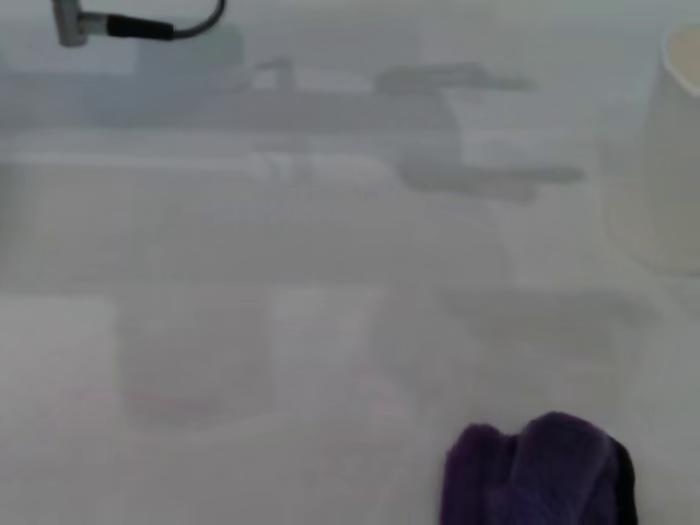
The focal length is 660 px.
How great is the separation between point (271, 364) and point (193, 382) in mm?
28

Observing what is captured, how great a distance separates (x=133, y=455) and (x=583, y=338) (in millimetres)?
170

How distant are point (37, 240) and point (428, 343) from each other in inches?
6.21

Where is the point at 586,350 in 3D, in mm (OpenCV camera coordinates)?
(89, 33, 258)

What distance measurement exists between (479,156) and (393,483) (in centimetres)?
17.3

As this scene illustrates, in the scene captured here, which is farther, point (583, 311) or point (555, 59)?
point (555, 59)

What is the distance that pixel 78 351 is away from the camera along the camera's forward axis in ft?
0.764

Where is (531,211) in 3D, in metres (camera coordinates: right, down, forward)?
(0.080, -0.024, 0.305)

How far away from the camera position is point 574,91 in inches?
14.57

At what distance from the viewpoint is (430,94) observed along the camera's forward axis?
0.354 m

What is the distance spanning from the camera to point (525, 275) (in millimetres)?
279

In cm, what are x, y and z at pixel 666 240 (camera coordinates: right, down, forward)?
(13.2, -1.0, 28.5)

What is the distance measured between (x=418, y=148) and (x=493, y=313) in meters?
0.100

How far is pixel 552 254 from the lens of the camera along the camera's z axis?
28.9cm

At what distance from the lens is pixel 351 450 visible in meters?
0.220

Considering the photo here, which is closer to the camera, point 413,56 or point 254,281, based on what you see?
point 254,281

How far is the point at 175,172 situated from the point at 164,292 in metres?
0.067

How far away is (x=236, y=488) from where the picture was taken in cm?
20.8

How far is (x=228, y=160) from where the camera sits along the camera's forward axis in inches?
11.97

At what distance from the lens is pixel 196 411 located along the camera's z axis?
0.733ft
